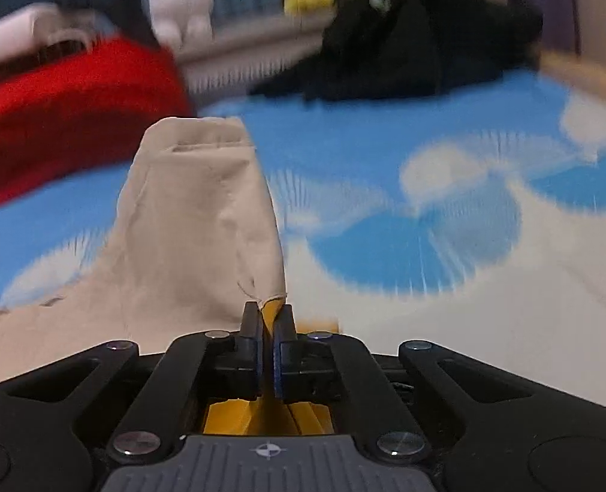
Question: Which is closer to the camera if you compare the spot at pixel column 489, row 374 and the spot at pixel column 51, row 56?
Answer: spot at pixel column 489, row 374

Question: Estimate the distance between the camera and the spot at pixel column 485, row 253. Report lengths in centimeters. Just the number.
Answer: 43.2

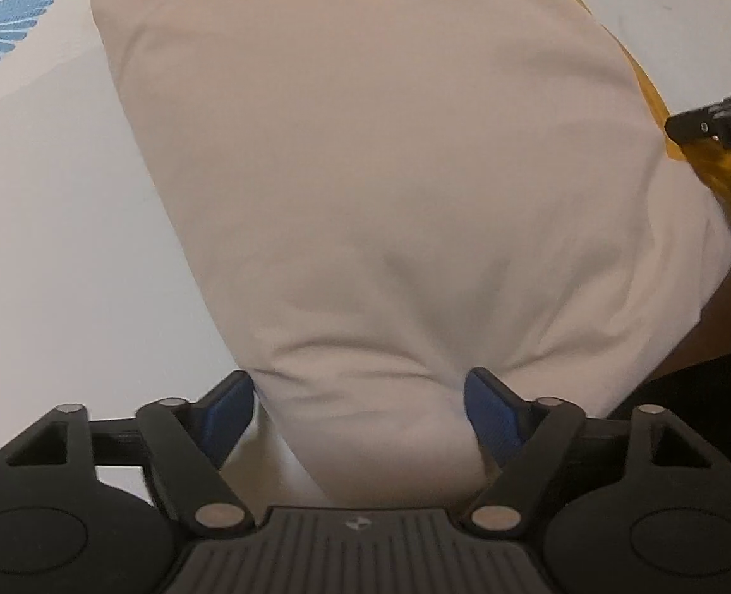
Question: Which is closer to the camera if you compare the spot at pixel column 363, row 196 and the spot at pixel column 45, row 564?
Answer: spot at pixel column 45, row 564

Question: Estimate the distance between the camera and the spot at pixel column 31, row 77. Report lengths in centimeters. Just the number.
Answer: 22.4

